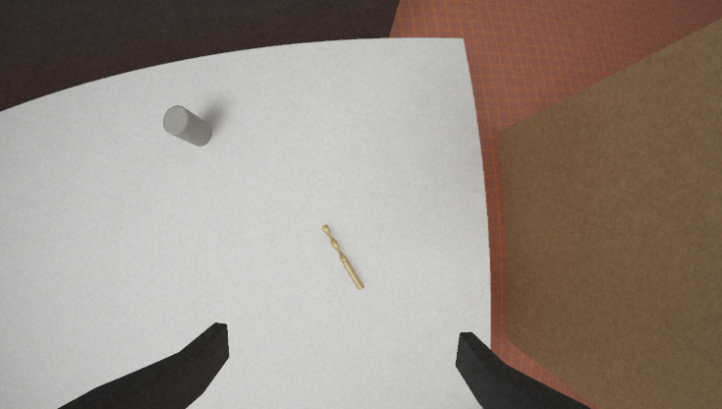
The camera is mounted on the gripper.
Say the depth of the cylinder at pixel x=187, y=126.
It's roughly 0.291 metres from the lens.
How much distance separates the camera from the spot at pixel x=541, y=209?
The spot at pixel x=541, y=209 sits about 0.826 metres away.
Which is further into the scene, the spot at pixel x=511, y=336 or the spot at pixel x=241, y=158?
The spot at pixel x=511, y=336 is more distant.
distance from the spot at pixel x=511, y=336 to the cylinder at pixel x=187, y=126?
About 1.090 metres.
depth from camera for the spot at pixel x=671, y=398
It's about 0.363 metres away.
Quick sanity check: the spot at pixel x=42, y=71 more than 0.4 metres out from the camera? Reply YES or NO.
YES
